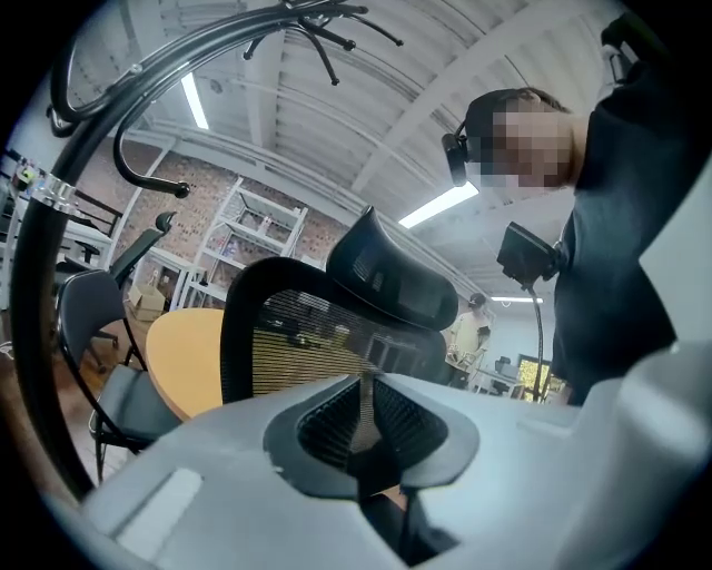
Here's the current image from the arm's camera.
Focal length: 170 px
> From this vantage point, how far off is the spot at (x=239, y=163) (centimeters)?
212.8
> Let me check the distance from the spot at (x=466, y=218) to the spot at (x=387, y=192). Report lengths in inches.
52.4
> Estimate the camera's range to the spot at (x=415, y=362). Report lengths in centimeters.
38.1
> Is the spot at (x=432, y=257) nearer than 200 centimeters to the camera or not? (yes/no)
No
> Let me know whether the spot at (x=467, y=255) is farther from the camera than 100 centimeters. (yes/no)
Yes
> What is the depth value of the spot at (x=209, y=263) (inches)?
79.9
